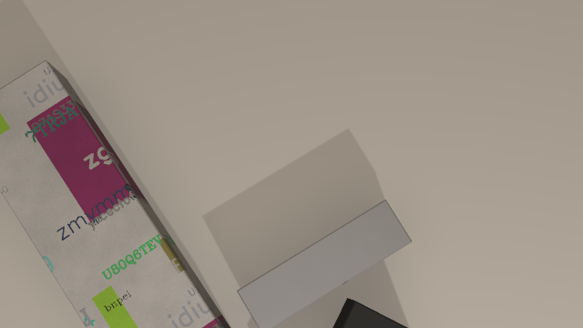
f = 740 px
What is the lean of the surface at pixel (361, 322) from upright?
90 degrees
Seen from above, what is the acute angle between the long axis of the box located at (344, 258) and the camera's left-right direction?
31 degrees
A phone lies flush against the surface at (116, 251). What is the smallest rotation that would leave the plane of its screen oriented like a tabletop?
0 degrees
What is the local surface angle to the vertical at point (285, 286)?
90 degrees
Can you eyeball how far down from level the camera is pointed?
81 degrees
